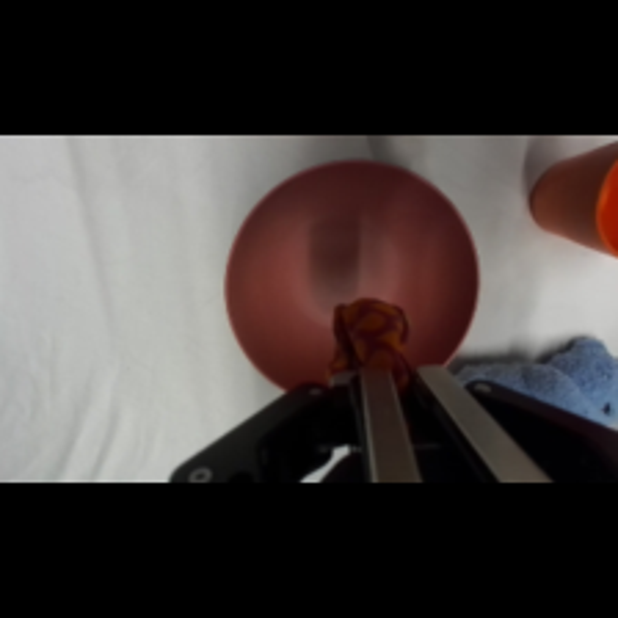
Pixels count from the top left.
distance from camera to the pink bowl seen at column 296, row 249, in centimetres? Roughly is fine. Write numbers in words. Twenty-seven centimetres
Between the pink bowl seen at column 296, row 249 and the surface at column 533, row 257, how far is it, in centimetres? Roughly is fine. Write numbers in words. Twenty centimetres
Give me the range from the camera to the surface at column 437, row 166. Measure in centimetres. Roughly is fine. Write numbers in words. Twenty-six centimetres
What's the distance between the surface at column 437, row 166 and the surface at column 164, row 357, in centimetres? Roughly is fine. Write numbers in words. Twenty-eight centimetres
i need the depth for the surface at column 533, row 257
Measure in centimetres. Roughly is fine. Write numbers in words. Twenty-seven centimetres
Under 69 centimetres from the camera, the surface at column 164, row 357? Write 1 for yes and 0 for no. 1
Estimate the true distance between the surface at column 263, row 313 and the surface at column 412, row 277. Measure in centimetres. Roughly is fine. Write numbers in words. Twelve centimetres
